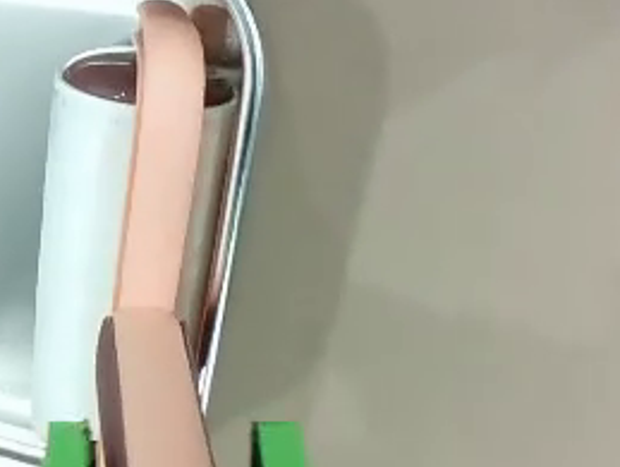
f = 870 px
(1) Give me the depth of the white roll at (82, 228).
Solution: around 19.1 centimetres
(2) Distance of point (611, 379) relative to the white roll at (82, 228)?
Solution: around 15.8 centimetres
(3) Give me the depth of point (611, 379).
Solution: around 24.6 centimetres
